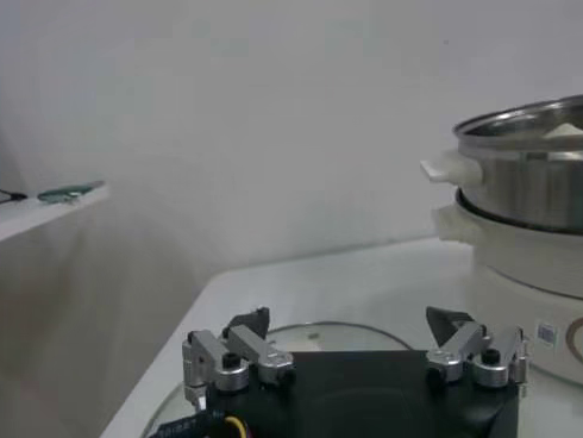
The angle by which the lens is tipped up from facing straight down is 74 deg.
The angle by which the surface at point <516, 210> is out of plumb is 1 deg.
